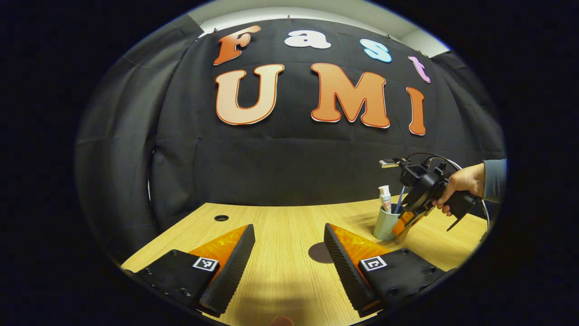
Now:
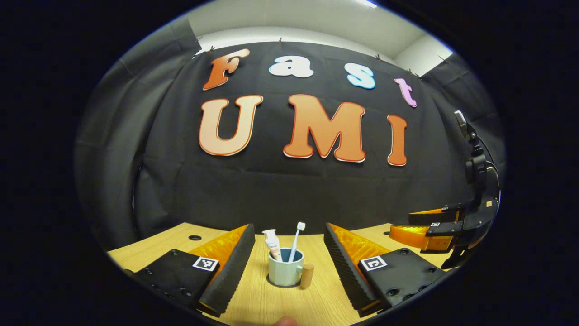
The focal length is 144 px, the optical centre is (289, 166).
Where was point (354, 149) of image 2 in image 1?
[379, 115]
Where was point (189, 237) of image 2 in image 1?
[215, 218]
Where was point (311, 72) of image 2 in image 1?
[328, 44]
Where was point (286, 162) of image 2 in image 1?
[314, 127]
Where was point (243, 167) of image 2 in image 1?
[269, 135]
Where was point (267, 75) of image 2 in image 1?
[284, 46]
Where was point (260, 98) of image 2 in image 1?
[281, 66]
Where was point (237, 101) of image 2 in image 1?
[255, 71]
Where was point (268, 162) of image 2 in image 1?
[296, 129]
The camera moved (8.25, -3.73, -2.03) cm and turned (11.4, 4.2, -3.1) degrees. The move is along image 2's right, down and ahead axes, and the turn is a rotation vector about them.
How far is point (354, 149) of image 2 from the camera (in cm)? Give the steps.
Same point in image 1: (379, 115)
Lens distortion: too large to triangulate
Depth ≈ 65.4 cm
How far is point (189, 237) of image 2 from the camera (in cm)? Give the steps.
Same point in image 1: (215, 218)
Lens distortion: too large to triangulate
Depth ≈ 43.8 cm
